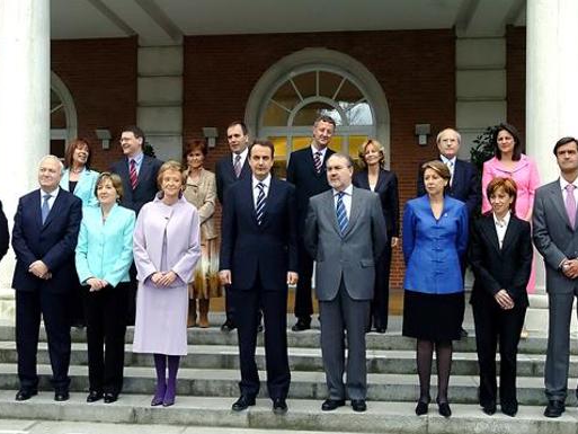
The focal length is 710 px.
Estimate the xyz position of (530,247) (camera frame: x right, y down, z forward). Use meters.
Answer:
(1.70, 0.22, 5.05)

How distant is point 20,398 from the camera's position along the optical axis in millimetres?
5414

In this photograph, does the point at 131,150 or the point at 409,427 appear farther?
the point at 131,150

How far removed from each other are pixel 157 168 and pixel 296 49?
652 centimetres

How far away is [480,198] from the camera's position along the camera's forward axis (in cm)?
610

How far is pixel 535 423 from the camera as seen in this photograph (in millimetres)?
5003

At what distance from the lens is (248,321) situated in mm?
5181

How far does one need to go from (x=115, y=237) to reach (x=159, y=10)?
6477 mm

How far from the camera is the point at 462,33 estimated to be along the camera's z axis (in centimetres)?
1171

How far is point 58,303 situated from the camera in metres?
5.36

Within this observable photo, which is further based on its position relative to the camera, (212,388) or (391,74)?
(391,74)

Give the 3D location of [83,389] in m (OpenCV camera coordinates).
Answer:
(-1.69, 1.42, 5.77)

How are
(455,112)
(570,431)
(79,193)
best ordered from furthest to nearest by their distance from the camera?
(455,112) > (79,193) > (570,431)

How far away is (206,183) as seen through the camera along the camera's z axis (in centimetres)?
651

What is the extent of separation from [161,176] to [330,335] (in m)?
1.75

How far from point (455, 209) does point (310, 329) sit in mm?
2191

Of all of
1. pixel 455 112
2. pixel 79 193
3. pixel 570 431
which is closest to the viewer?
pixel 570 431

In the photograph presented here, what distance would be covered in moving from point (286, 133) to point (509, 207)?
7.54 metres

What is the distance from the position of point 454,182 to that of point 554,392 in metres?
1.88

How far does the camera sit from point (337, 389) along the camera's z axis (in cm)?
521

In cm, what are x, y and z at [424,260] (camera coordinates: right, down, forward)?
(95, 31, 501)

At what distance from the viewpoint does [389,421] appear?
5.07m
